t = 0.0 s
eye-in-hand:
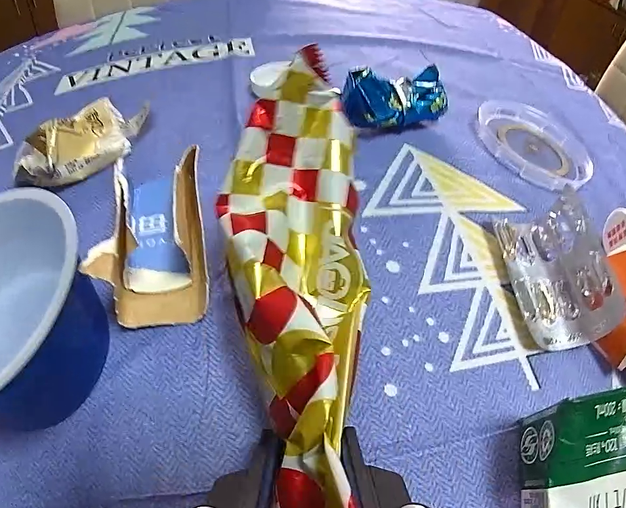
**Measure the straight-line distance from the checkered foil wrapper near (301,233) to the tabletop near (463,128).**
~0.175 m

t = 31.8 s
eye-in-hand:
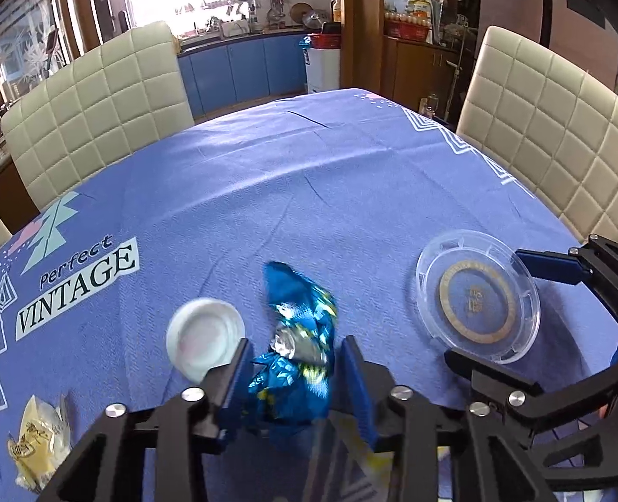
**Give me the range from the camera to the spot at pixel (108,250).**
Depth: 0.180 m.

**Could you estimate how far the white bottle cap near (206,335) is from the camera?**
Its depth is about 0.115 m.

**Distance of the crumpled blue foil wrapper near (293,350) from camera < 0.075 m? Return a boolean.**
false

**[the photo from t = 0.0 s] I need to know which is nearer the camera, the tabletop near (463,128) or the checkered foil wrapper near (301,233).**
The closer one is the checkered foil wrapper.

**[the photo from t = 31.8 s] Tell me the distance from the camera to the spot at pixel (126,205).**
0.217 m, roughly.

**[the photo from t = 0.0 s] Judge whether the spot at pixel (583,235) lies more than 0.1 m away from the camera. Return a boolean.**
true

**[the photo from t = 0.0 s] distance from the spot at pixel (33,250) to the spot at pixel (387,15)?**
Somewhere around 0.418 m.

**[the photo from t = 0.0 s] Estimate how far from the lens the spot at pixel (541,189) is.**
About 0.224 m from the camera.

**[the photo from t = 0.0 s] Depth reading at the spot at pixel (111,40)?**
That's 0.337 m.

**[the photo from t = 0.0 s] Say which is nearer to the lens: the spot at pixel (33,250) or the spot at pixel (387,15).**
The spot at pixel (33,250) is nearer.

